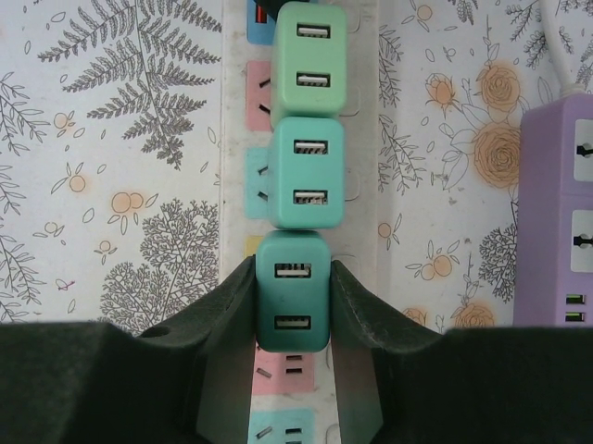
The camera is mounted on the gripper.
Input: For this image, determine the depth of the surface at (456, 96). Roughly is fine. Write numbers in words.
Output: twenty-two centimetres
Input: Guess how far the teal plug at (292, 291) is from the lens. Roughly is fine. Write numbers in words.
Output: thirteen centimetres
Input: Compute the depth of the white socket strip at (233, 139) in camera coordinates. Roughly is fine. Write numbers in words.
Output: seventeen centimetres
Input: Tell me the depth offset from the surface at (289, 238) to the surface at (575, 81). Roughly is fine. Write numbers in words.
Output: ten centimetres
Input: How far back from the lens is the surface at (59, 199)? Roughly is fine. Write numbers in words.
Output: nineteen centimetres
